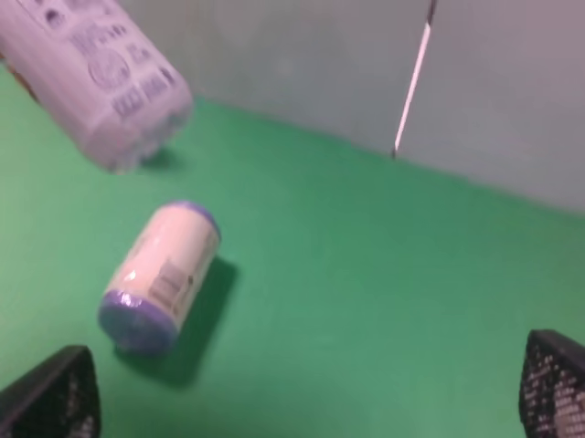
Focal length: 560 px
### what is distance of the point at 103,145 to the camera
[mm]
213

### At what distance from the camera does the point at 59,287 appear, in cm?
46.7

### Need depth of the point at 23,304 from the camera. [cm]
45.1

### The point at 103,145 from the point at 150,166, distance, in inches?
14.9

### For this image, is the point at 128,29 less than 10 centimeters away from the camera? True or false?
false

